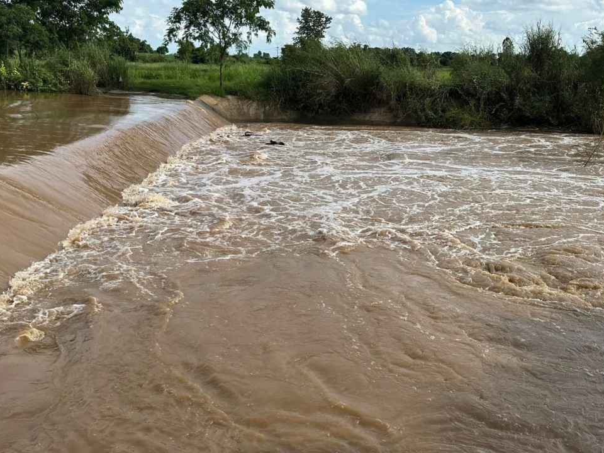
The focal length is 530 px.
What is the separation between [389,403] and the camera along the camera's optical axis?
3.50 m

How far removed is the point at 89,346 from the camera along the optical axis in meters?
4.11

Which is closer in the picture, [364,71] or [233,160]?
[233,160]

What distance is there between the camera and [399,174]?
1084 cm

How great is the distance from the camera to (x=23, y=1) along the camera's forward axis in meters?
21.1

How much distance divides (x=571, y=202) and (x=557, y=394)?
230 inches

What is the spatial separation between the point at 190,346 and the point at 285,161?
8.33m

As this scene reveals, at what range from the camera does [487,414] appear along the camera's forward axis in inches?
133

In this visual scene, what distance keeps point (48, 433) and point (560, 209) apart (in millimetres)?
7609

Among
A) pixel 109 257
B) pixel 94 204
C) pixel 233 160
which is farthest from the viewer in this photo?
pixel 233 160

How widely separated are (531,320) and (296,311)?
2050 mm

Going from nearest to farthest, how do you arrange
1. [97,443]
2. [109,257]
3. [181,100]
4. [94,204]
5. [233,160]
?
[97,443], [109,257], [94,204], [233,160], [181,100]

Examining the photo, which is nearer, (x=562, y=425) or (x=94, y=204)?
(x=562, y=425)

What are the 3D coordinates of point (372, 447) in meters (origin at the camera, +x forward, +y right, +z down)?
(3.10, 0.41, 1.30)

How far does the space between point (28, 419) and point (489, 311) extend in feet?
12.2

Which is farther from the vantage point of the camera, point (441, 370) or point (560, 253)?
point (560, 253)

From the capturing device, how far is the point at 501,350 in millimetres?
4139

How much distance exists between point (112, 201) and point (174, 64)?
63.5 ft

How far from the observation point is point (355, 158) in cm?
1277

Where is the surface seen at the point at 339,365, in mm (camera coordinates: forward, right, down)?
(3937, 278, 1036)

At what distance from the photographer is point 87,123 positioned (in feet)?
37.7

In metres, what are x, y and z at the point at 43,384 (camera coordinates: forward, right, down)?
(3.62, -1.78, 1.09)

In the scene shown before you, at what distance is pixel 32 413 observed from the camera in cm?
332
